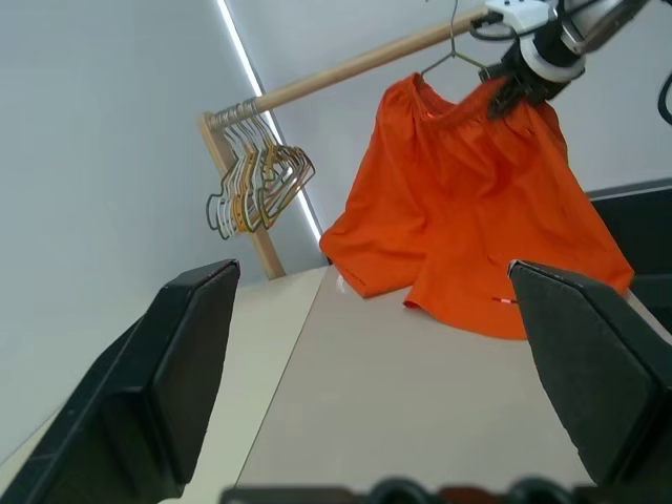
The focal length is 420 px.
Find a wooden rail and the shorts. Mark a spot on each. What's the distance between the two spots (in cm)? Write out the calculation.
Wooden rail: pixel (347, 68), depth ≈ 68.0 cm
Shorts: pixel (461, 210), depth ≈ 62.0 cm
Offset across the image ≈ 29.3 cm
Depth offset = 68.0 - 62.0 = 6.0 cm
Straight-line distance = sqrt(offset across the image^2 + depth offset^2) = sqrt(29.3^2 + 6.0^2) = 29.9 cm
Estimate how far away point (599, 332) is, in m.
0.072
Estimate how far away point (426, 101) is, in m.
0.616
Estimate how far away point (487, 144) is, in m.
0.548
